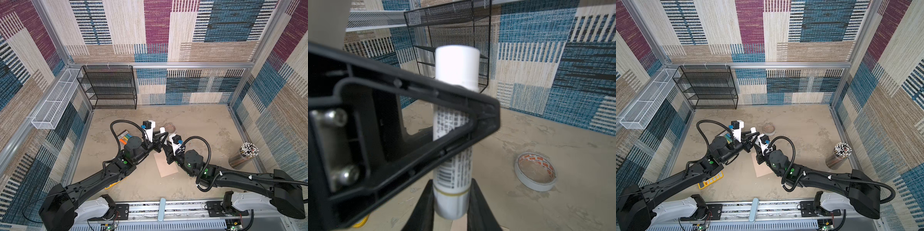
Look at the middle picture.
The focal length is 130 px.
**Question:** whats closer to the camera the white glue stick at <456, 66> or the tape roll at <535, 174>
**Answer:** the white glue stick

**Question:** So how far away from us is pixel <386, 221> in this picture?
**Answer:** 27.6 cm

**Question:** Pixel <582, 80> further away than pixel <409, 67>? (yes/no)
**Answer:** no

